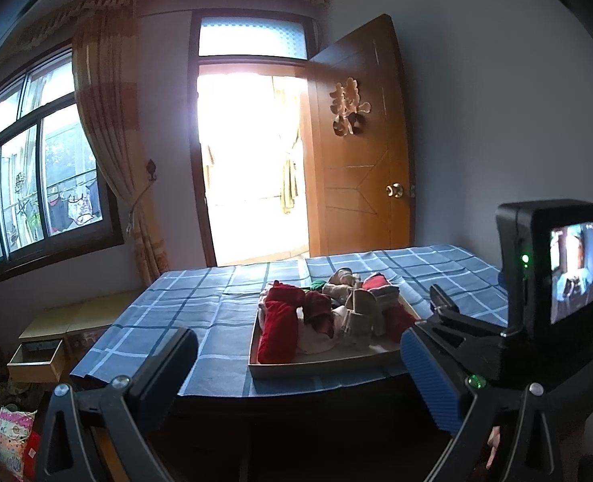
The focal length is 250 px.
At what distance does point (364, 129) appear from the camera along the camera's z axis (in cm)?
111.7

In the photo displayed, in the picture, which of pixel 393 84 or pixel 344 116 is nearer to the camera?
pixel 393 84

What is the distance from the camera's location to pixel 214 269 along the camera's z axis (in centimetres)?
81.4

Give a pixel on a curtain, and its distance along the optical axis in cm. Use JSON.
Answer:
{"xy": [108, 146], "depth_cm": 95.6}

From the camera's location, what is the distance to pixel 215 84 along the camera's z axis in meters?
2.143

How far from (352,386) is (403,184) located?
3.050ft

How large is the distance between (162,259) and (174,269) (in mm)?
122

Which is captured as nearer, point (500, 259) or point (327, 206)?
point (500, 259)

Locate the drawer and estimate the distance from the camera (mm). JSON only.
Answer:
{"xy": [325, 366], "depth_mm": 323}

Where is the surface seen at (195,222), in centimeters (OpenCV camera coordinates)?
(-59.9, -11.9, 136.8)

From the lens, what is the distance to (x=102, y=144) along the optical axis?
932 mm

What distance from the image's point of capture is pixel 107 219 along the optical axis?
3.755ft

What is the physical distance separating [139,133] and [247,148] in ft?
5.774

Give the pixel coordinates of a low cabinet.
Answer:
(36, 351)

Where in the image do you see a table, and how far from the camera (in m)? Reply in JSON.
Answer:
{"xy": [209, 306], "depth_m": 0.562}

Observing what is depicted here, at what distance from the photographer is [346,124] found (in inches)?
47.59

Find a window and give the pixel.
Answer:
[36, 186]

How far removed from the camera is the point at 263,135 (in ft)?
9.234

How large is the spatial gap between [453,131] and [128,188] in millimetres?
1555

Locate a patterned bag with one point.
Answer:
[10, 434]

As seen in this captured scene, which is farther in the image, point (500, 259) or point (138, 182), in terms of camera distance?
point (138, 182)

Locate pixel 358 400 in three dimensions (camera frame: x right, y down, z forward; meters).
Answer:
(0.090, 0.228, 0.291)

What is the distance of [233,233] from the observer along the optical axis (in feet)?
9.375
